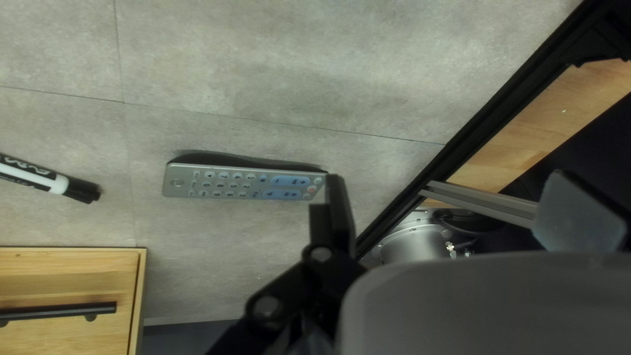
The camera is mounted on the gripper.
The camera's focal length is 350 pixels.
the spot at pixel [233, 254] range from camera: 51.0 centimeters
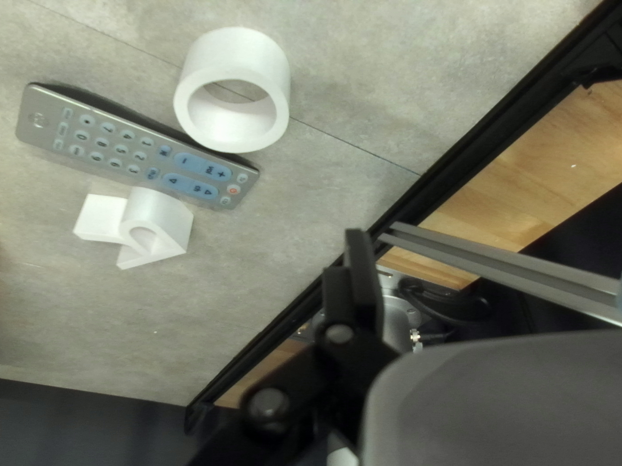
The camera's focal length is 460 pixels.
the spot at pixel [479, 77] range from camera: 30.0 centimeters
